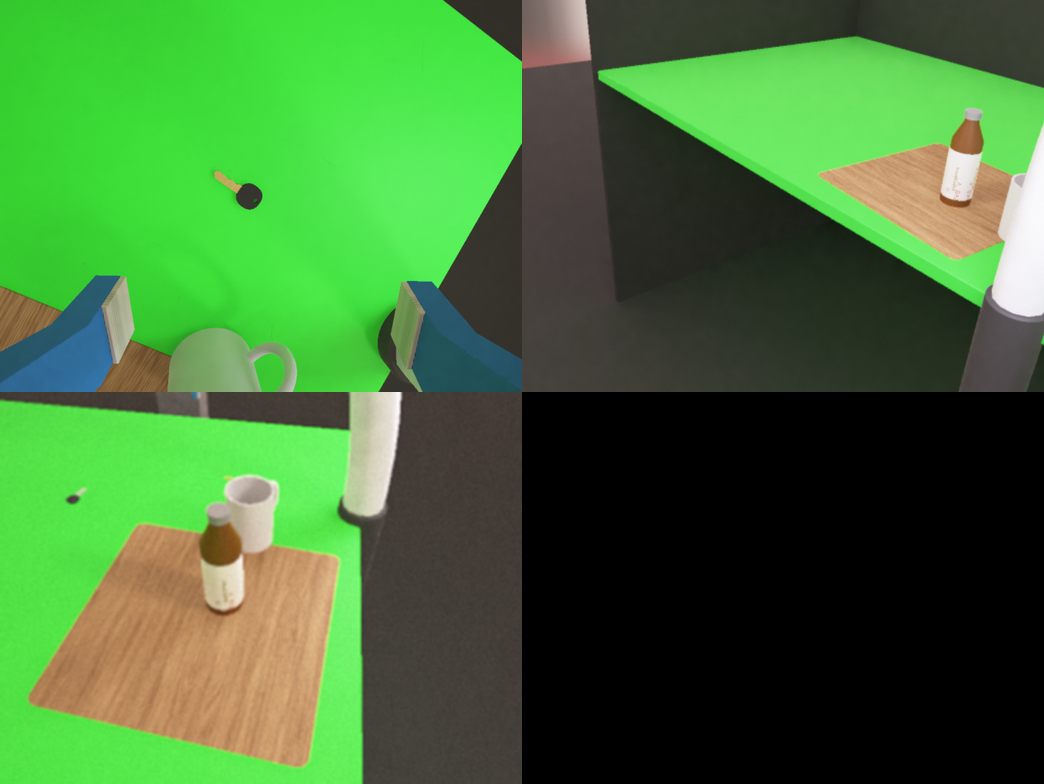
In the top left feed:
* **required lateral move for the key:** Left
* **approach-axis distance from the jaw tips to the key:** 0.193m
